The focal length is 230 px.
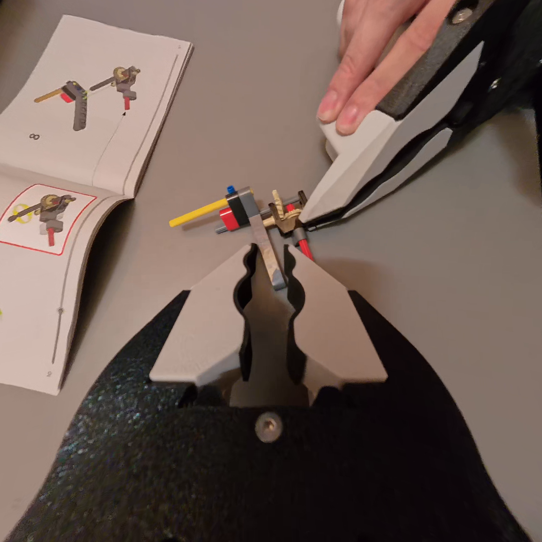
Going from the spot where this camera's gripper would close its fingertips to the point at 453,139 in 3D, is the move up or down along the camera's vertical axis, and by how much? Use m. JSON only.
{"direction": "up", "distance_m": 0.070}

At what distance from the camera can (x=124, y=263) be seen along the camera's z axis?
0.149 metres

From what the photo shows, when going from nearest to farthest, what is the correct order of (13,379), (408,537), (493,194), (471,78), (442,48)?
(408,537)
(442,48)
(471,78)
(13,379)
(493,194)

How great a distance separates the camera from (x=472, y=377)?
0.477ft

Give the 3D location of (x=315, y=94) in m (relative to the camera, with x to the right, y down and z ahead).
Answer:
(0.036, -0.141, 0.181)

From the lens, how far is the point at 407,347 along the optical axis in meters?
0.072

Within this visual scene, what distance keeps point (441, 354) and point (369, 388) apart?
12.2cm

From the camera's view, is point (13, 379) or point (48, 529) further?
point (13, 379)

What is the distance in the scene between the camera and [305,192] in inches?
6.48

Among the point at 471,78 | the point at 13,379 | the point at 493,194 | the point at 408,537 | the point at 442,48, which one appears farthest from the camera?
the point at 493,194

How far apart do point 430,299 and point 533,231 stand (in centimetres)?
9.9

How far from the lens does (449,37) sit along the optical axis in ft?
0.287

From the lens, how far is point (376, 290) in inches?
6.05

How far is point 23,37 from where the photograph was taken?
17.6 centimetres

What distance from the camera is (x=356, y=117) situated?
0.116 meters

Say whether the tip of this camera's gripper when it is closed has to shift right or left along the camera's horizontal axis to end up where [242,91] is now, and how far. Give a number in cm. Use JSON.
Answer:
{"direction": "left", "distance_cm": 2.2}

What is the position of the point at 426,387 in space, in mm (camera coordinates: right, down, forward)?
(42, 32, 62)

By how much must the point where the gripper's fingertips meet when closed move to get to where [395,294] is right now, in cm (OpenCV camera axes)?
(8.4, 3.0, 0.1)

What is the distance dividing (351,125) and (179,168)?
0.383 ft

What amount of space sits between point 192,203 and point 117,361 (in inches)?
4.65

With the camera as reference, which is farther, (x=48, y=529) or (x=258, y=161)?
(x=258, y=161)

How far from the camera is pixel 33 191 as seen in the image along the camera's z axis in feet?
0.448

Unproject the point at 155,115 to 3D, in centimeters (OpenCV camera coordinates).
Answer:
(-8.5, -11.5, 16.8)

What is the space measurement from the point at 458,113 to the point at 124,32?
0.824 ft

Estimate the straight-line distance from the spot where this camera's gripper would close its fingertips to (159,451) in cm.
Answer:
12.0

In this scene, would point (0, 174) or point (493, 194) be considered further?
point (493, 194)

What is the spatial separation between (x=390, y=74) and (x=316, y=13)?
6.28 inches
